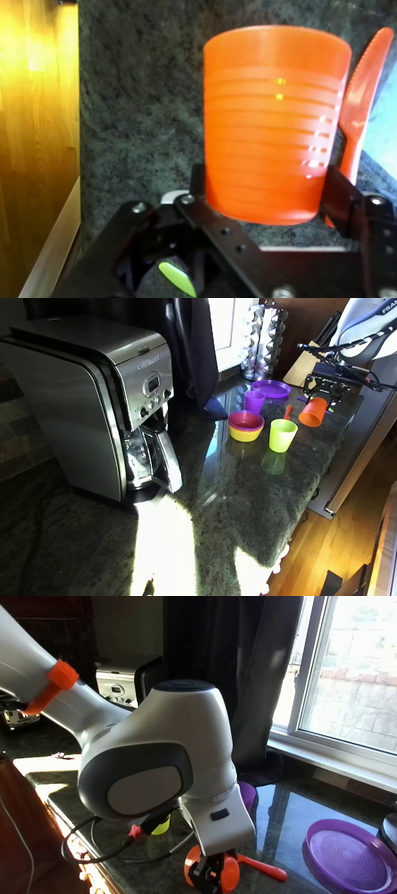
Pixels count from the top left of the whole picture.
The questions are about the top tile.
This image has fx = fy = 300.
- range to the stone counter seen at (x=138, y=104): 21.5 cm
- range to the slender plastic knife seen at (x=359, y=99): 21.9 cm
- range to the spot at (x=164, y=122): 22.4 cm
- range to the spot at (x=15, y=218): 146.2 cm
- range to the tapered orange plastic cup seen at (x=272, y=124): 12.6 cm
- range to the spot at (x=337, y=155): 24.6 cm
